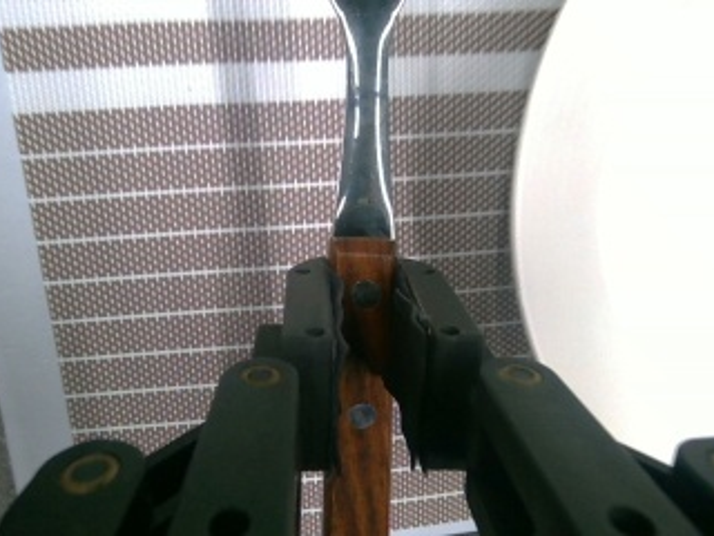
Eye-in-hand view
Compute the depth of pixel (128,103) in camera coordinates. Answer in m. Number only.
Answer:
0.138
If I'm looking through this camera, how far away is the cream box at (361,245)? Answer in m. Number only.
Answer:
Not in this picture
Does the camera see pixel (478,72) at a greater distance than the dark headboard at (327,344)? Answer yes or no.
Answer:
Not found
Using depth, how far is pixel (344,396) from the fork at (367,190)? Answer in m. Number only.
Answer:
0.040
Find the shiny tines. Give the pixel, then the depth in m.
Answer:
Shiny tines not visible
